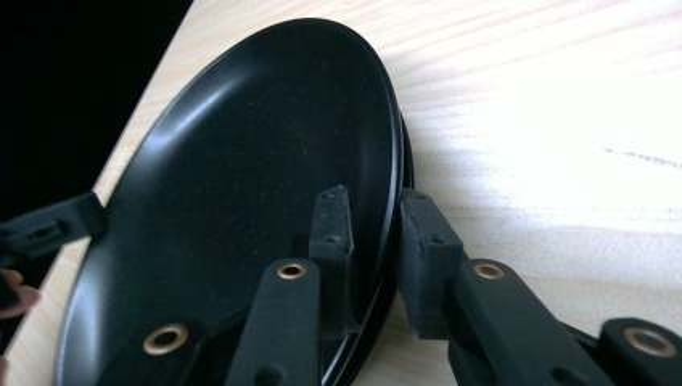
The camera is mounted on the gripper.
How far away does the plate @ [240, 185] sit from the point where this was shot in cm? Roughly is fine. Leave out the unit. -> 19
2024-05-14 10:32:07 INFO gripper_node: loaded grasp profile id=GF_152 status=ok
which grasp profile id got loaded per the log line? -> The loaded grasp profile id is GF_152.
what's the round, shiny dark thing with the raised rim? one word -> Plate
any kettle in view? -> No, there's no kettle in view.
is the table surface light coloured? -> Yes, it's a pale wood-grain surface.
